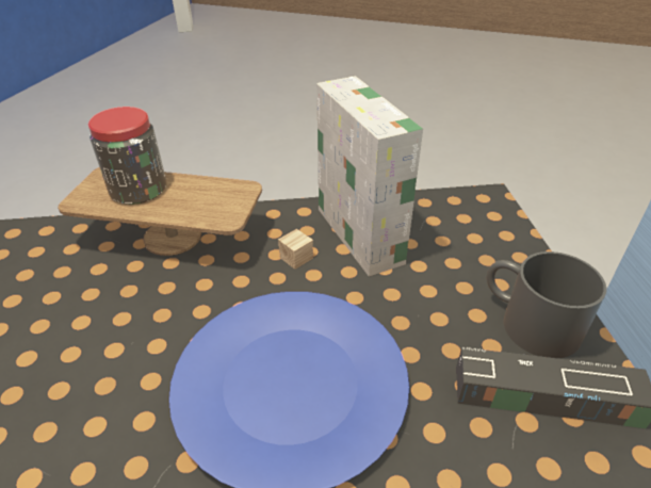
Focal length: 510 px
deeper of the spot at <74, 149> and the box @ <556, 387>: the spot at <74, 149>
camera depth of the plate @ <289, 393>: 54.8 centimeters
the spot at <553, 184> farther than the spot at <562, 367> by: 141.9 centimeters
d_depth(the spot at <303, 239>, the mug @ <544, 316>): 15.0 centimeters
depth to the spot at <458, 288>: 67.6 centimeters
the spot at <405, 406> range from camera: 52.4 centimeters
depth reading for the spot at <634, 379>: 51.9 centimeters
